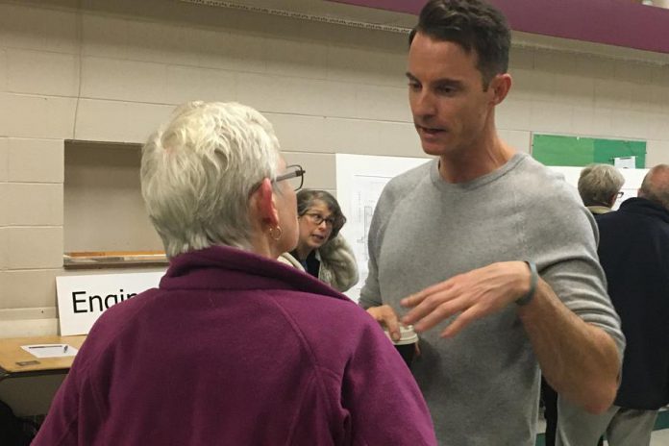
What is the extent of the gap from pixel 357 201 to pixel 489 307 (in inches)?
126

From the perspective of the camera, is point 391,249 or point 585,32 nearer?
point 391,249

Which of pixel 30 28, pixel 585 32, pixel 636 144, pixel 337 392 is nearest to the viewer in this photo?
pixel 337 392

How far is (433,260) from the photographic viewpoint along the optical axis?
1.43 m

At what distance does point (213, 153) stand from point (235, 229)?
11 centimetres

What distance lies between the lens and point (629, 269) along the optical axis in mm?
3242

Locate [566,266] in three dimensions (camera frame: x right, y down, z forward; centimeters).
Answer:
(40, 8, 126)

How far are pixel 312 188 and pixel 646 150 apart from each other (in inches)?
110

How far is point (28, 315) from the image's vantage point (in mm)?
3523

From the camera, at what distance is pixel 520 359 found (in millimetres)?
1356

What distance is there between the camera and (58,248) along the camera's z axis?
11.7 ft

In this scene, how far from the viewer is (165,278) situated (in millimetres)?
1062

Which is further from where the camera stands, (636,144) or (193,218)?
(636,144)

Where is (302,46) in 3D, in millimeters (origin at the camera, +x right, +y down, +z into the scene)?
(-181, -994, 4102)

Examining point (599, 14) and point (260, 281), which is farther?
point (599, 14)

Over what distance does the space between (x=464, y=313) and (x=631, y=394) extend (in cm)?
257

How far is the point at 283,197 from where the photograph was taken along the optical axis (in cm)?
111

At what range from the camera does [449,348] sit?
1.38m

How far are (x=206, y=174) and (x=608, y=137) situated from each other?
4773 mm

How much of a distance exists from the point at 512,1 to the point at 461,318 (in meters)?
3.56

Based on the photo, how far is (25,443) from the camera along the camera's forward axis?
3.42m

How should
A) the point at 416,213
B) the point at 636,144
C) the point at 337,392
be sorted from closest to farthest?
1. the point at 337,392
2. the point at 416,213
3. the point at 636,144

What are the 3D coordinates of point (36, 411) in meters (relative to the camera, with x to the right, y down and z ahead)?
(-1.48, 0.94, 3.62)
